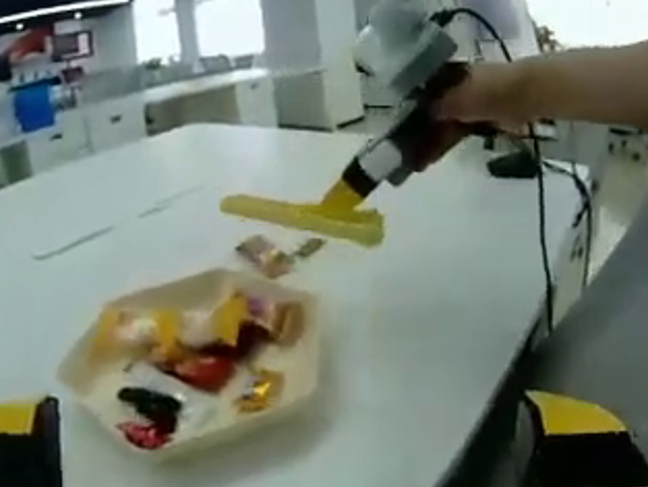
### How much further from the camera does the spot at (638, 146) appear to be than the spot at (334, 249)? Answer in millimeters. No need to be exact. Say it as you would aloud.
Two thousand eight hundred nine millimetres

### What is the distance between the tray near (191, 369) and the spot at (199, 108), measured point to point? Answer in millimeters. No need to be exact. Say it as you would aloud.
Three thousand two hundred nine millimetres

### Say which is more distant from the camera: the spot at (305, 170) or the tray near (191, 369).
The spot at (305, 170)

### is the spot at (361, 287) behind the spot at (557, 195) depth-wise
No

